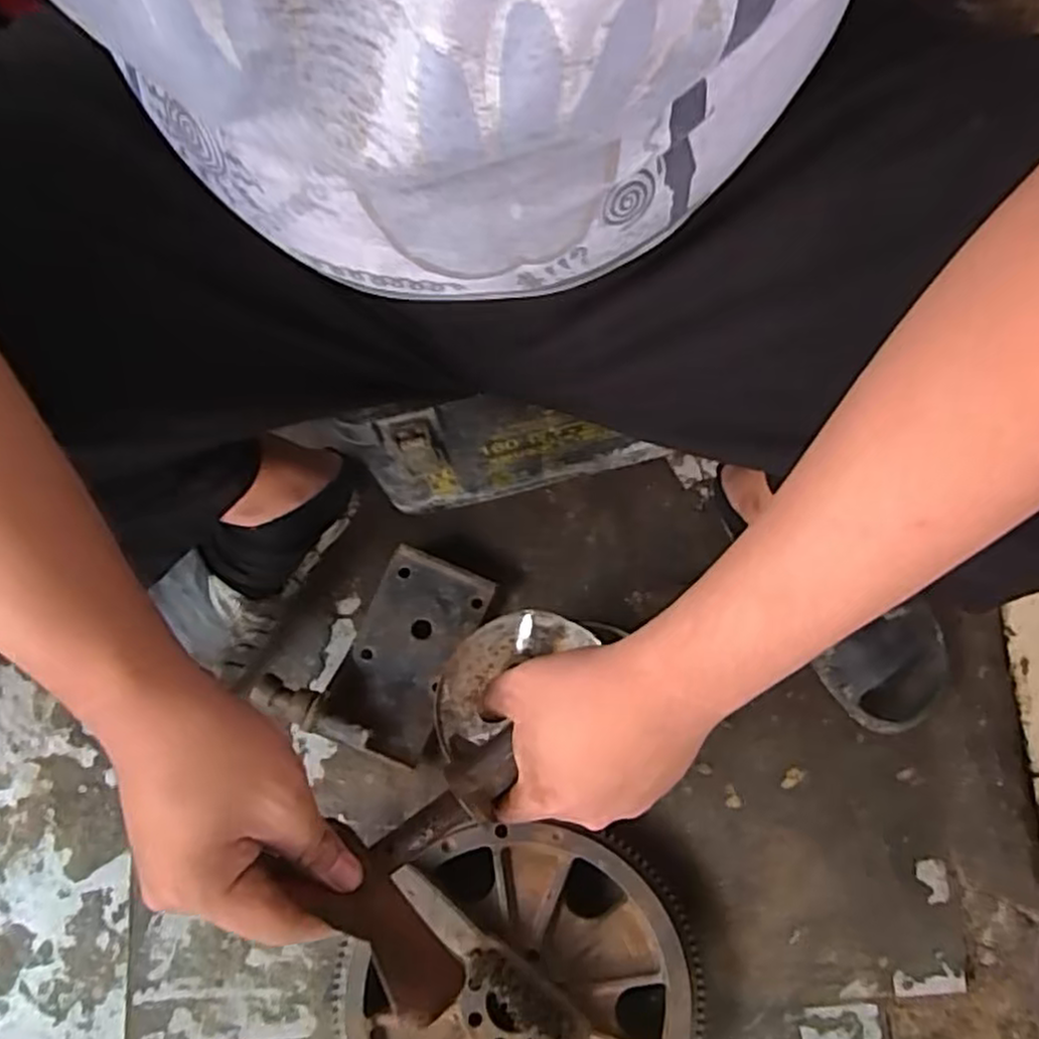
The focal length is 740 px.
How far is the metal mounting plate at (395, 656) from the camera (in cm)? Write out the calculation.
Edge pixels: (449, 563), (365, 748)
Physical size ≈ 20.0 cm
Size in the image = √((449 - 365)² + (748 - 563)²) = 203 px
Distance = focal length × physical size / size in the image = 740 × 20.0 / 203 = 72.9 cm
